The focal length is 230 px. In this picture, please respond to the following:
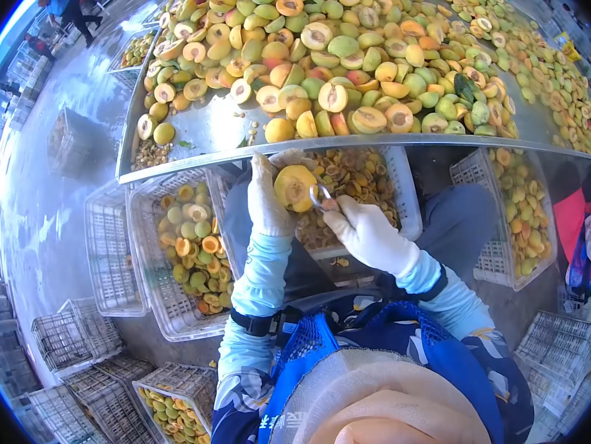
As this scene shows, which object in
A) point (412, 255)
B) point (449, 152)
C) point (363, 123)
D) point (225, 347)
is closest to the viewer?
point (412, 255)

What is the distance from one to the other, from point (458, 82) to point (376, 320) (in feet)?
1.752

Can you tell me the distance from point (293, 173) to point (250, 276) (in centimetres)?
15.6

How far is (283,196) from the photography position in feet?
0.981

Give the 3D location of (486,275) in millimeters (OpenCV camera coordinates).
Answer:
(717, 210, 613)

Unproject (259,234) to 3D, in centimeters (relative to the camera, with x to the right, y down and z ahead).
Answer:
(-4.7, 1.6, 29.7)

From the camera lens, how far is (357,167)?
2.200 feet

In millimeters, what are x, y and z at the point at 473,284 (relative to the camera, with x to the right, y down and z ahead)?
(710, 260, 682)

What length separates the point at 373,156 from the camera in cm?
68.2

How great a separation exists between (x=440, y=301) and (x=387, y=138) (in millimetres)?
302

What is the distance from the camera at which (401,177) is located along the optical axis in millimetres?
571

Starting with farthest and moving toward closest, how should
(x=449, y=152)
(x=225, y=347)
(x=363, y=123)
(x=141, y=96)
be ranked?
(x=449, y=152) > (x=141, y=96) > (x=363, y=123) > (x=225, y=347)

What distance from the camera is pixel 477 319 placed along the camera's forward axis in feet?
0.771

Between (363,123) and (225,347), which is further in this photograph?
(363,123)

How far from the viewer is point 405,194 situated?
0.572m

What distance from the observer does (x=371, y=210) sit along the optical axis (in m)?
0.272

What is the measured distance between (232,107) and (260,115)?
0.079 meters

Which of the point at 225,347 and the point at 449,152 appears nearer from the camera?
the point at 225,347

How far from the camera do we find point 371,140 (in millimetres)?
390

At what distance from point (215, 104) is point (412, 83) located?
17.97 inches

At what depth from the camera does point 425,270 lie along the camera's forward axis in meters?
0.267

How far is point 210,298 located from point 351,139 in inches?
28.51

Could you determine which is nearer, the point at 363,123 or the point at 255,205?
the point at 255,205
